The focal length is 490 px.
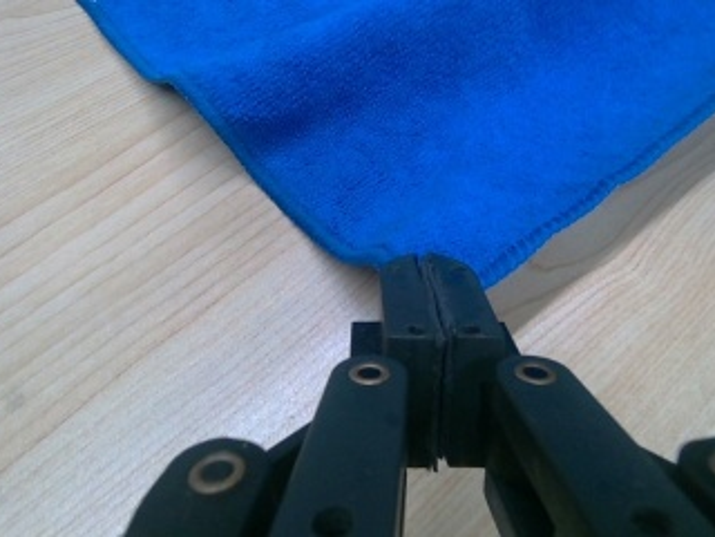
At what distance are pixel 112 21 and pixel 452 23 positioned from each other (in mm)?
145

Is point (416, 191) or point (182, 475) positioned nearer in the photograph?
point (182, 475)

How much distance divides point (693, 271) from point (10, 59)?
0.902ft

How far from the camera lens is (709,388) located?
0.441 ft

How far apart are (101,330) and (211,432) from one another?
1.93 inches

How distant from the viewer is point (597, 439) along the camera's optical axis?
5.8 cm

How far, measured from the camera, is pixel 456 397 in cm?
7.9

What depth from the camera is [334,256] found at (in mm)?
157

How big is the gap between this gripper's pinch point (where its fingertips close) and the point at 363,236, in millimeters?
47

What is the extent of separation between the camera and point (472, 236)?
0.477 feet

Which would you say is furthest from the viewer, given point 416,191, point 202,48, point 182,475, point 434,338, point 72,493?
point 202,48

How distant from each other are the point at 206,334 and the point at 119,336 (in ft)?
0.09

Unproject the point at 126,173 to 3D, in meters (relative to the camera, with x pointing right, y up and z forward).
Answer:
(-0.084, 0.035, 0.178)

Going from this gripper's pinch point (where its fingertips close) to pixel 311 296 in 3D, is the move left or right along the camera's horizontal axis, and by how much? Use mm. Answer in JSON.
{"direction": "left", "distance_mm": 27}

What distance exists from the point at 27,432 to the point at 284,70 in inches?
5.41

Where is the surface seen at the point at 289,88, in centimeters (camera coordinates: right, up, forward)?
(-2.4, 6.3, 17.0)

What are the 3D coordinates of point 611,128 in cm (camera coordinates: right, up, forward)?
(9.1, 5.0, 16.9)

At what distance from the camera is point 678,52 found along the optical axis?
184 mm

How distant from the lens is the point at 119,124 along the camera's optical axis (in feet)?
0.62

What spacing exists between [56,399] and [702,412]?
0.606 feet

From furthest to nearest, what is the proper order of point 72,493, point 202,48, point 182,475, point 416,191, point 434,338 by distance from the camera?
point 202,48 > point 416,191 > point 72,493 > point 434,338 > point 182,475

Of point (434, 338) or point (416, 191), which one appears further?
point (416, 191)

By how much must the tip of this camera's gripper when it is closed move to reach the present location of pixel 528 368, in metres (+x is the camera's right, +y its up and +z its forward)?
(0.013, -0.008, -0.040)

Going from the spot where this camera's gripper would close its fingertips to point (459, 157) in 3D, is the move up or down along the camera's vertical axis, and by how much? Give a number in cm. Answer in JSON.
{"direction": "up", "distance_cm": 4.6}

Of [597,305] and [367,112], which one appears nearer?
[597,305]

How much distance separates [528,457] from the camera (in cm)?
6.1

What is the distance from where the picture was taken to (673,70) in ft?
0.59
